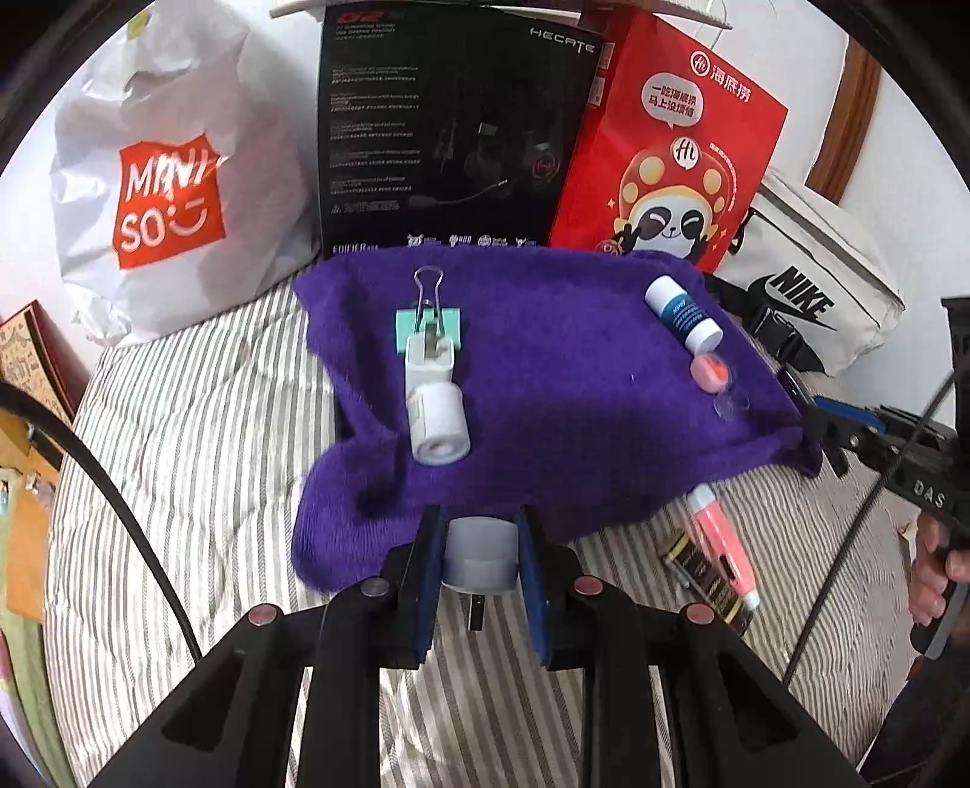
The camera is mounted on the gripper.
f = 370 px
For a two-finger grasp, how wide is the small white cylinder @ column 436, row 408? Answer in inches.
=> 1.1 inches
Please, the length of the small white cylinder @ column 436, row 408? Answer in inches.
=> 1.6 inches
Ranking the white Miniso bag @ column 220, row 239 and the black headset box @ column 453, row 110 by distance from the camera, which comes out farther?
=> The black headset box
